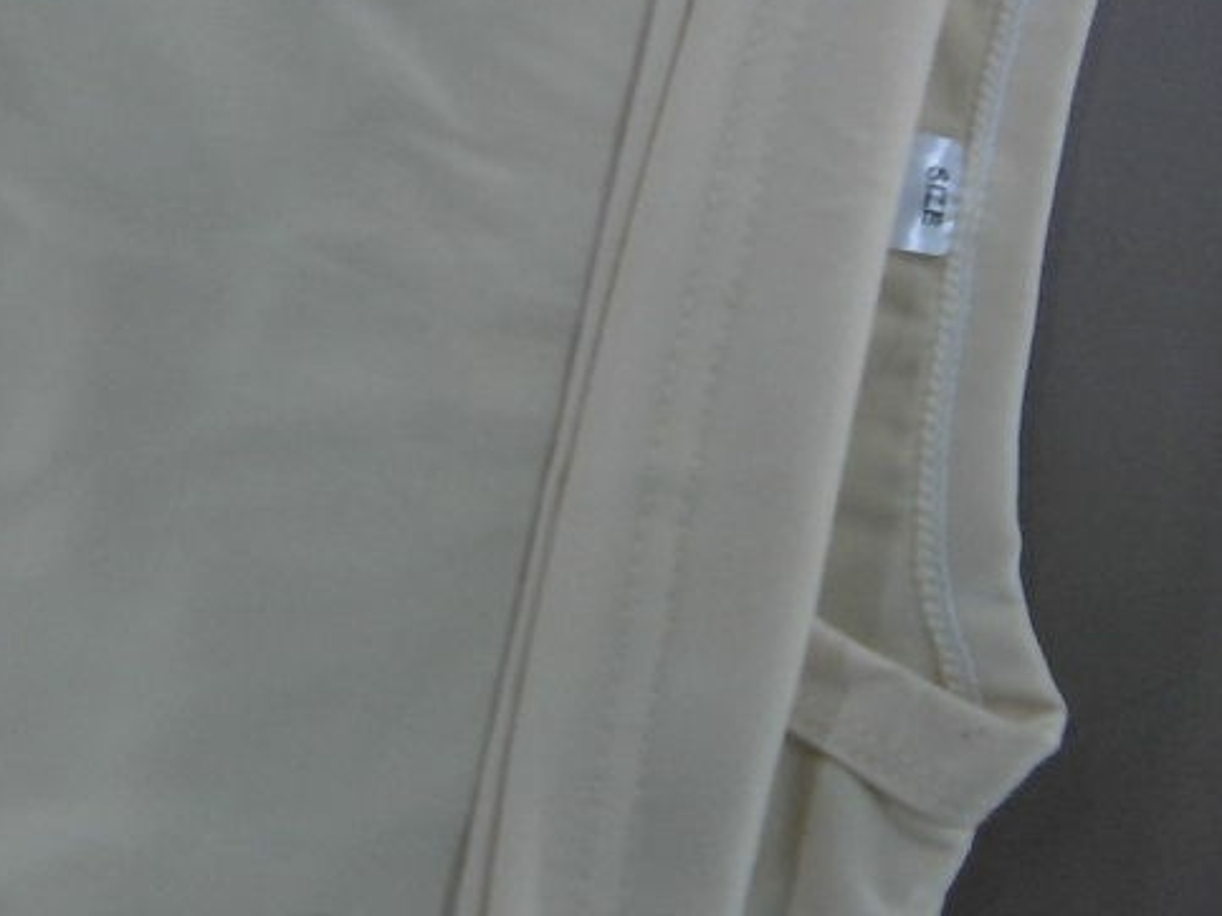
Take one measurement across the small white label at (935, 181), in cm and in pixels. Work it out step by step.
True size: about 2.0 cm
Endpoints: (920, 254), (944, 138)
Apparent size = sqrt((944 - 920)^2 + (254 - 138)^2) = 118 px
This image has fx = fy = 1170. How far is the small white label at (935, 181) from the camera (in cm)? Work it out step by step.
Distance from the camera = focal length * true size / apparent size = 1170 * 2.0 / 118 = 19.8 cm
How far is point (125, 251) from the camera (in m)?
0.18
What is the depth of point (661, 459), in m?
0.18
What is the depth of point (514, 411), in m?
0.18
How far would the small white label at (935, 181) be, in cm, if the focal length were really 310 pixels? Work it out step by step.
Distance from the camera = focal length * true size / apparent size = 310 * 2.0 / 118 = 5.3 cm
